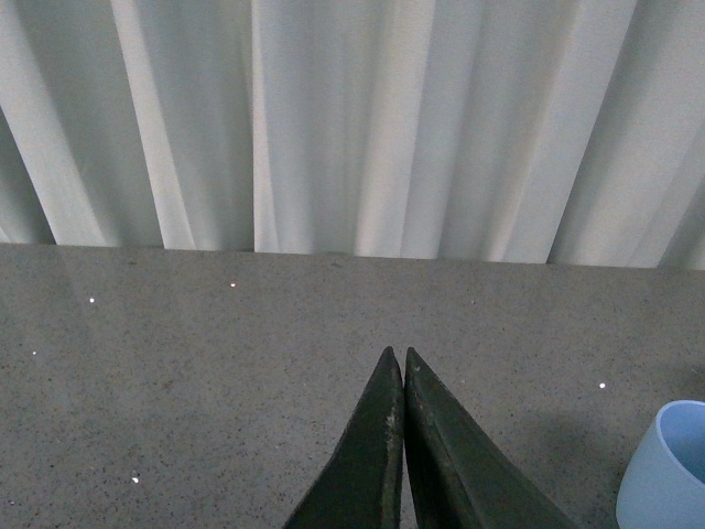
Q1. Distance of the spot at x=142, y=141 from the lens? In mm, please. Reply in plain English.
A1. Approximately 545 millimetres.

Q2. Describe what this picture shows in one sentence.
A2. Two dark, pointed gripper fingers reach over a speckled grey surface, with a light blue cup at the lower right and a pale curtain hanging behind.

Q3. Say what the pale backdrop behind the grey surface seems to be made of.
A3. Fabric

